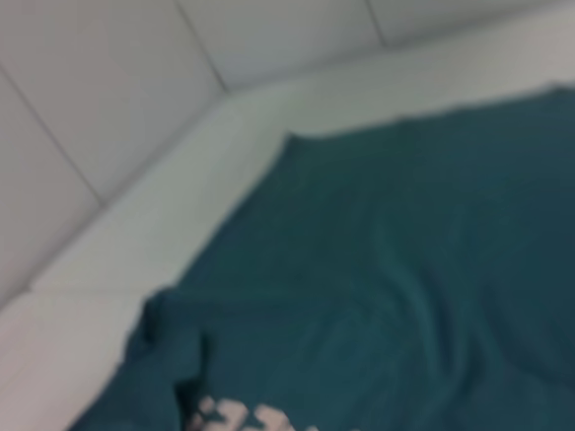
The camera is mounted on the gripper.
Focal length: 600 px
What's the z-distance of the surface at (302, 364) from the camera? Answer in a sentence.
In this image, the depth of the surface at (302, 364) is roughly 48.7cm.
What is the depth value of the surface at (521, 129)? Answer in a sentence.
The z-distance from the camera to the surface at (521, 129) is 62.7cm.
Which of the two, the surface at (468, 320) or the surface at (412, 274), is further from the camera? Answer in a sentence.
Of the surface at (468, 320) and the surface at (412, 274), the one farther from the camera is the surface at (412, 274).
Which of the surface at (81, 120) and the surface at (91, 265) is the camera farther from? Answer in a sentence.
As for the surface at (81, 120) and the surface at (91, 265), the farther away is the surface at (81, 120).
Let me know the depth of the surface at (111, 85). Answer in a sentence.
The z-distance from the camera to the surface at (111, 85) is 110.2cm.
